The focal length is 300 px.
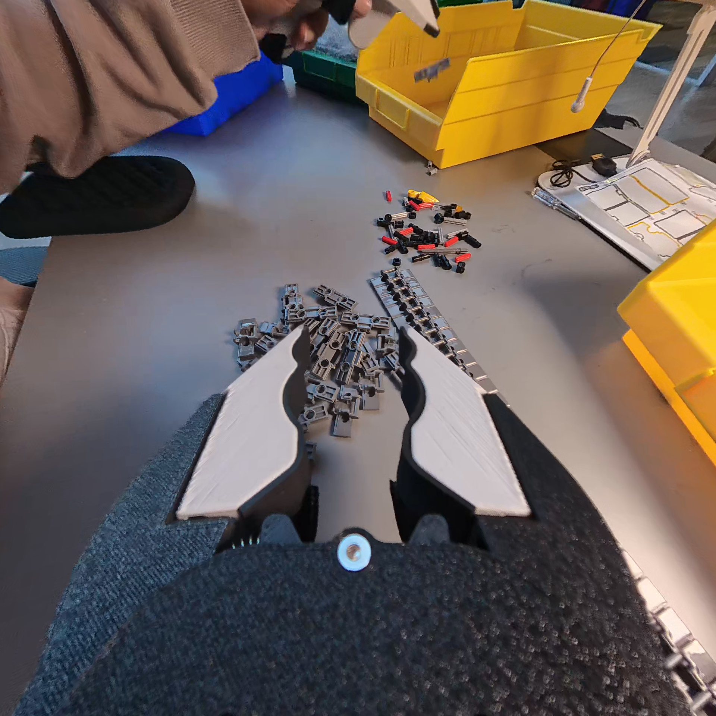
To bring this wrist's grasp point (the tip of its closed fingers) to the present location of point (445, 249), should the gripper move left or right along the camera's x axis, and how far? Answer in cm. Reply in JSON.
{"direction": "right", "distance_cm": 8.1}

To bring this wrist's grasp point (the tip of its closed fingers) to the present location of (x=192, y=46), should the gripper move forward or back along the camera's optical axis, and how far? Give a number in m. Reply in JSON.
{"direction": "forward", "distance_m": 0.089}

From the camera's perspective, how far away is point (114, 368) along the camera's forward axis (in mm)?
212

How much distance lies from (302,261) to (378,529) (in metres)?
0.224

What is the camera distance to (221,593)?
0.153ft

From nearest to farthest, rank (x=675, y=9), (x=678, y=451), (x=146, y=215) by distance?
(x=678, y=451) → (x=146, y=215) → (x=675, y=9)

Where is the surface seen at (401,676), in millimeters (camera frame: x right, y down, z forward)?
(6, 42, 39)

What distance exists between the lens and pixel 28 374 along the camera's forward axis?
0.687 feet

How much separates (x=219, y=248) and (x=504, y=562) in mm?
315

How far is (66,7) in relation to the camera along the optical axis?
206mm

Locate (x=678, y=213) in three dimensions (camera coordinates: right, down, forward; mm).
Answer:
(312, -141, 292)

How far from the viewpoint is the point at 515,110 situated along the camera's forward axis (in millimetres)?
348

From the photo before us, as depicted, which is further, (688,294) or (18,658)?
(688,294)

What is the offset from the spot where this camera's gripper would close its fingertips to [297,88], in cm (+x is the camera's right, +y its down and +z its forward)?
(-10.8, -46.3, 38.0)

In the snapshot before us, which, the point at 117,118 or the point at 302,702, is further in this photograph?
the point at 117,118

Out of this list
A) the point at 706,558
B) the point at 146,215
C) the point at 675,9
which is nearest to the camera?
the point at 706,558

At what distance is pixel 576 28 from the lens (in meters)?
0.410

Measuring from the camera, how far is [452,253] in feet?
0.925

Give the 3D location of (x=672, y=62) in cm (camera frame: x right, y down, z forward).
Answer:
(300.0, -281.8, 286.8)

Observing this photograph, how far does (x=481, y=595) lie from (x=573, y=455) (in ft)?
0.565

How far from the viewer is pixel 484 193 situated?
0.341 m

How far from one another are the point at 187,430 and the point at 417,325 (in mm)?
177

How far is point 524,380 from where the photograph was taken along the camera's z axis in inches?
8.15

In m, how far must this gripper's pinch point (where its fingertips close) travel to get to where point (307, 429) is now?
0.074

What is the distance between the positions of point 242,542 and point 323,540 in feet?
0.352

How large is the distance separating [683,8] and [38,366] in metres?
6.669

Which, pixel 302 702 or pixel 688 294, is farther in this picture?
pixel 688 294
